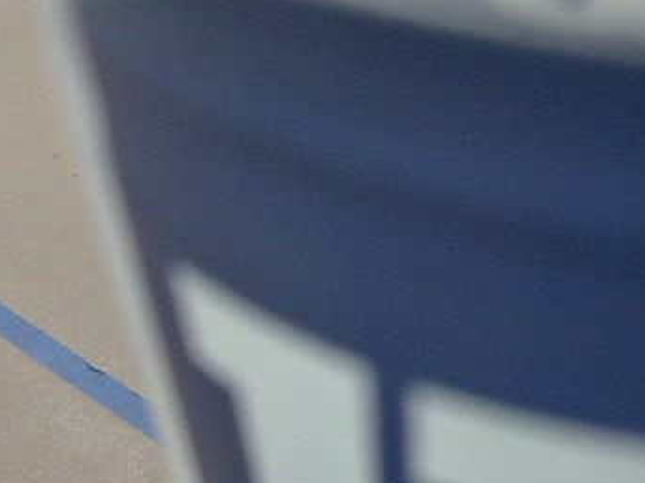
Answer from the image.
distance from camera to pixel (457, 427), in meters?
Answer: It's about 0.11 meters away.
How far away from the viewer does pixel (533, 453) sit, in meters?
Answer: Approximately 0.11 meters.
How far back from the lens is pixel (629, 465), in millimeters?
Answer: It's roughly 105 millimeters from the lens.
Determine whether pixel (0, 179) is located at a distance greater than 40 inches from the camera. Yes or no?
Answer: No
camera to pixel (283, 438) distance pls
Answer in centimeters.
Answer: It's roughly 13 centimeters from the lens.
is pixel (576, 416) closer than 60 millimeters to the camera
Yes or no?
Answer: No
